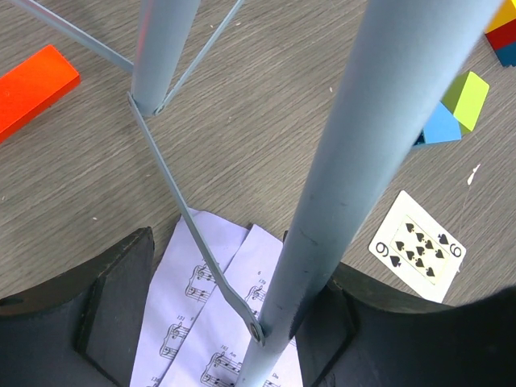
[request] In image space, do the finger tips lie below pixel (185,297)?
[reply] No.
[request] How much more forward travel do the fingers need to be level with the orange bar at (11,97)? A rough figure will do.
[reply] It's 94 mm.
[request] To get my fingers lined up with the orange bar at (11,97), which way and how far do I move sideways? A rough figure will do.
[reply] 121 mm left, more or less.
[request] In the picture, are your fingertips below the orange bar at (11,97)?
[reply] Yes.
